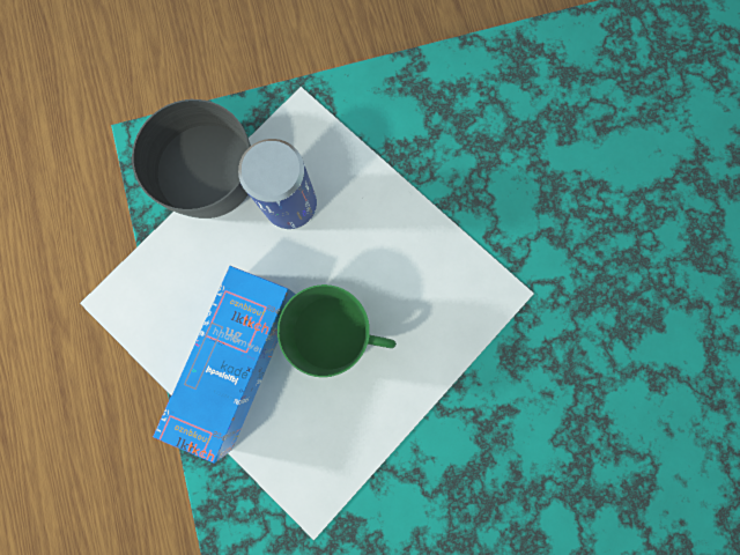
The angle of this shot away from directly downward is 8°.
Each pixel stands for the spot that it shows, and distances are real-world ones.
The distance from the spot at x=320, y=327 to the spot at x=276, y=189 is 0.181 m.
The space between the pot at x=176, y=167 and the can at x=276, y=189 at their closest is 0.013 m.
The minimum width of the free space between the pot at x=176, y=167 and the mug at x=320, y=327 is 0.140 m.
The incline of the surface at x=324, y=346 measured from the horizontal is 0°.
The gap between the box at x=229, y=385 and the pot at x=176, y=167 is 0.072 m.
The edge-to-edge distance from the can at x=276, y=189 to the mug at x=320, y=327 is 0.086 m.
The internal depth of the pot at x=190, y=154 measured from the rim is 0.052 m.
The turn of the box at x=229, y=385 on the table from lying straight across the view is 68°.
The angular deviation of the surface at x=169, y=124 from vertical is 6°.
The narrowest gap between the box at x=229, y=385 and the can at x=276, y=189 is 0.068 m.
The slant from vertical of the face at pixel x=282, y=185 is 89°.
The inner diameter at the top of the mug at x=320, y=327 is 0.092 m.
